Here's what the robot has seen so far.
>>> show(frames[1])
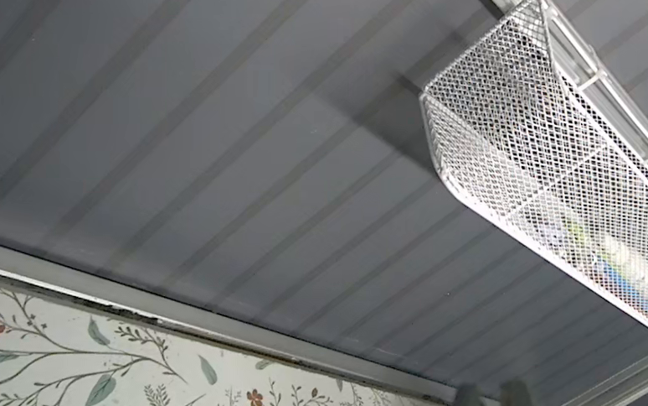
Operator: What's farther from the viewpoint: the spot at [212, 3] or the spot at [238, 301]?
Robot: The spot at [238, 301].
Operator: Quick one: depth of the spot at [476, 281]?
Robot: Around 71.4 centimeters.
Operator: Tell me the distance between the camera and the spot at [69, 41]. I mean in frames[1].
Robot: Around 44.9 centimeters.
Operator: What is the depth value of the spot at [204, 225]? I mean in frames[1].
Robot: Around 60.4 centimeters.
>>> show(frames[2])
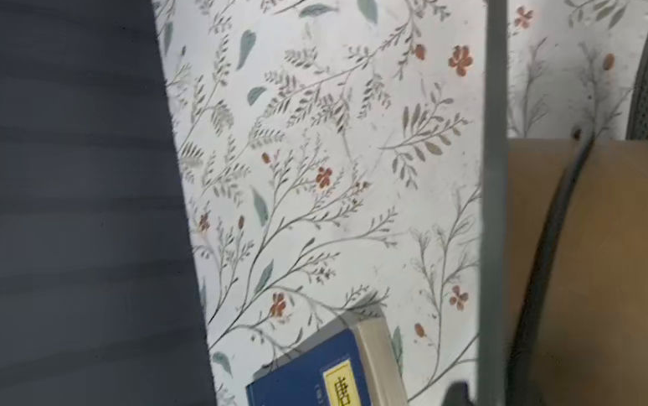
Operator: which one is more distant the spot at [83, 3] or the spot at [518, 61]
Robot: The spot at [83, 3].
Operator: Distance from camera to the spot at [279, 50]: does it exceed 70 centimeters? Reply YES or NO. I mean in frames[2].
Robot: NO.
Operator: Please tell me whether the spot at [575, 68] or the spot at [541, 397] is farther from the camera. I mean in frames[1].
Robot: The spot at [541, 397].
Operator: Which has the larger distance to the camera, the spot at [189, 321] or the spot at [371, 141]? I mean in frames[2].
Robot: The spot at [189, 321].
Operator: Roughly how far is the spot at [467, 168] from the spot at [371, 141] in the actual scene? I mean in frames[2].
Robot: Around 7.7 centimeters.
